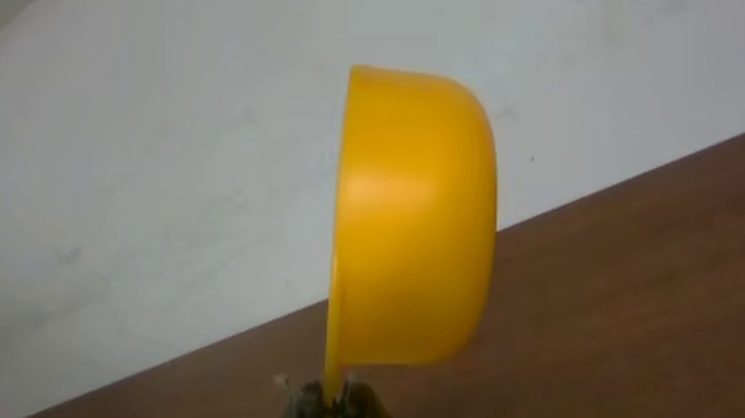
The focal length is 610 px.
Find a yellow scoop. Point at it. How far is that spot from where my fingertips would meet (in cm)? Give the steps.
Where the fingertips would meet: at (341, 412), depth ≈ 9.5 cm
Yellow scoop: at (415, 206), depth ≈ 9.3 cm
Forward = object depth − fingertip depth = 9.3 − 9.5 = -0.2 cm
Right of the fingertips ≈ 1.1 cm
Down from the fingertips ≈ -3.2 cm
Distance = √(forward² + right² + down²) = √((-0.2)² + 1.1² + (-3.2)²) = 3.4 cm
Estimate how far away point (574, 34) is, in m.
0.421
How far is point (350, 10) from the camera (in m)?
0.437
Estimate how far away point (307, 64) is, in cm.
46.6
